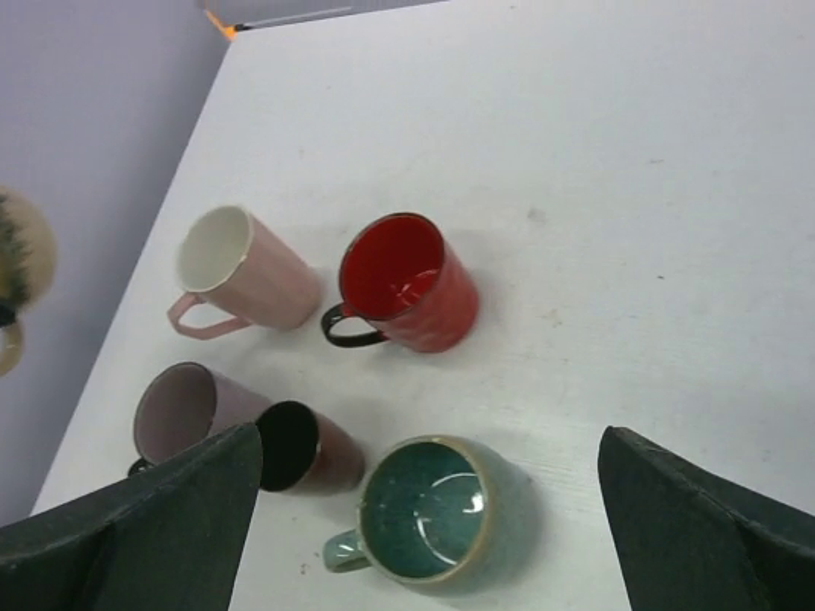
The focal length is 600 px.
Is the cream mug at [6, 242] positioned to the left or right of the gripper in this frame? Left.
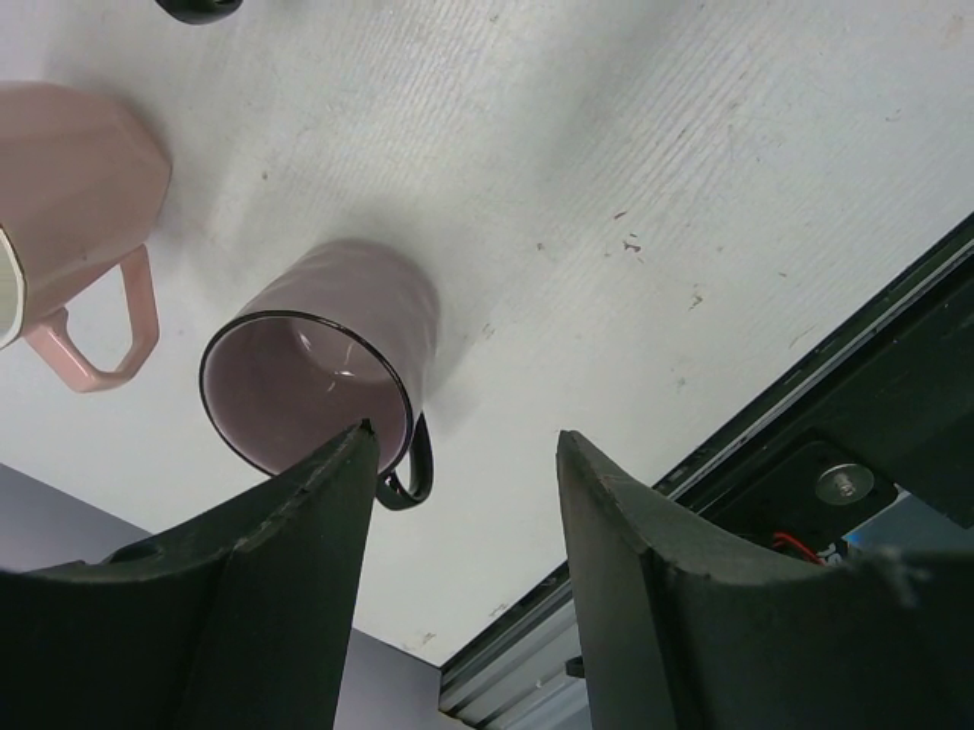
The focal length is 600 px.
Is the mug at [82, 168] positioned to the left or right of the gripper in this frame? Left.
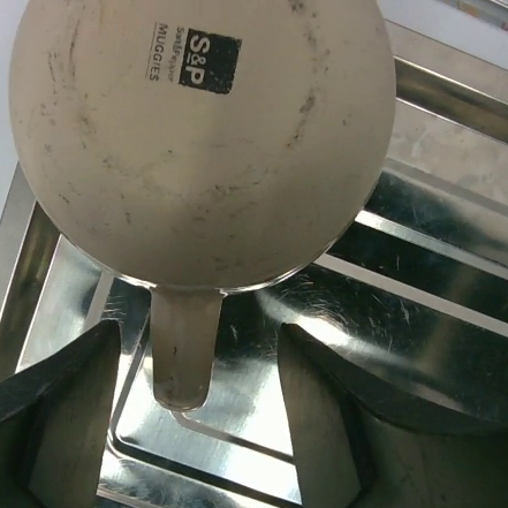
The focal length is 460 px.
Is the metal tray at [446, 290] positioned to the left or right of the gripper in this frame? Right.
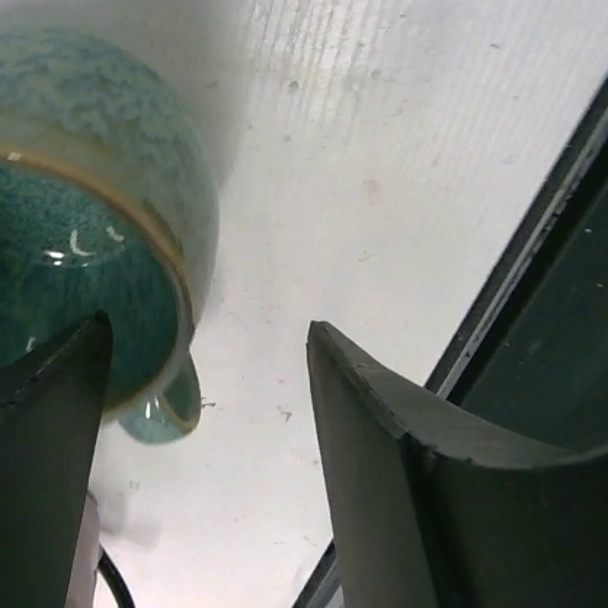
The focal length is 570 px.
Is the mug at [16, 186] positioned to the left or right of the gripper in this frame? Left.
